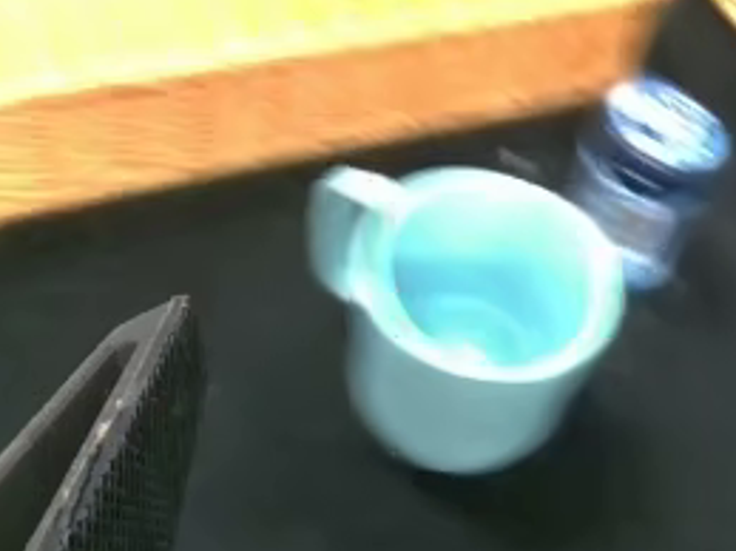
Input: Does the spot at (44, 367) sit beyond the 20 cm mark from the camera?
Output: Yes.
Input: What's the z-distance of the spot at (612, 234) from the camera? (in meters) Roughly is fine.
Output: Approx. 0.37 m.
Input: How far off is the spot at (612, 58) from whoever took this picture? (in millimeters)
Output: Approx. 453 mm.
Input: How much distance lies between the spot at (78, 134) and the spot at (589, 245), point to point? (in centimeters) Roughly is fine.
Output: Approx. 21 cm.
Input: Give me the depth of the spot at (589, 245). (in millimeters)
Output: Approx. 292 mm.
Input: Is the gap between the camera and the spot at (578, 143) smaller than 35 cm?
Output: No.
